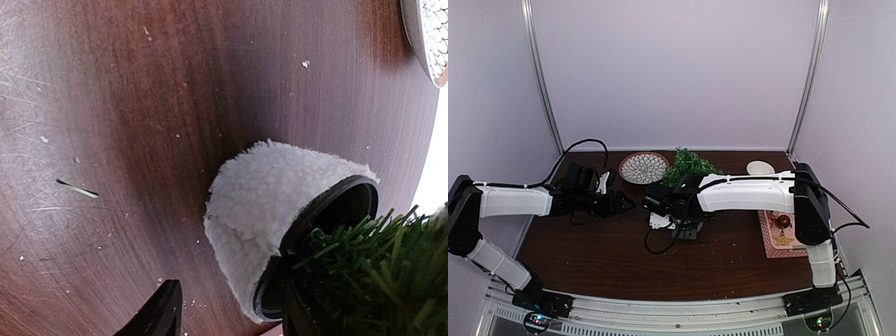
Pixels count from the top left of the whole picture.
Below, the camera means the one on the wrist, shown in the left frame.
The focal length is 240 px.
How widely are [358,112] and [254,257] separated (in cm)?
16.8

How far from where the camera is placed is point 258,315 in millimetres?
100

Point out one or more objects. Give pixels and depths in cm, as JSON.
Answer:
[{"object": "fuzzy white pot", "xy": [269, 203], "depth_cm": 10.0}]

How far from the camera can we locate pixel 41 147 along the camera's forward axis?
8.9cm

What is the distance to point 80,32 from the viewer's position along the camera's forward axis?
0.079 m

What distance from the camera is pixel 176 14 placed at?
9.6cm

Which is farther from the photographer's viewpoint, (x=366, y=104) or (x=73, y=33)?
(x=366, y=104)

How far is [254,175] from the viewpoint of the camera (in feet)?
0.393

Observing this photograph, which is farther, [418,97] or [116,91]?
[418,97]

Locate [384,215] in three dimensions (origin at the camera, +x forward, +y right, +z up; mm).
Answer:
(337, 268, -83)

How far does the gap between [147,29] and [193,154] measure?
0.070 meters

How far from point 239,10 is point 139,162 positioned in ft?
0.318

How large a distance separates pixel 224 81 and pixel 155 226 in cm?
9.4

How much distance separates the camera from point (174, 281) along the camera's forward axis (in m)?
0.090

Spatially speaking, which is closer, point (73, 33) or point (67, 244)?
point (73, 33)

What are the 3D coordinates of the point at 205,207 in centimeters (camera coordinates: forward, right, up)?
(14.9, -1.4, -2.6)

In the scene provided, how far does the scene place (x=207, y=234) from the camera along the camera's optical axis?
0.143 m

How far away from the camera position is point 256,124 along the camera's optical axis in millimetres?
143
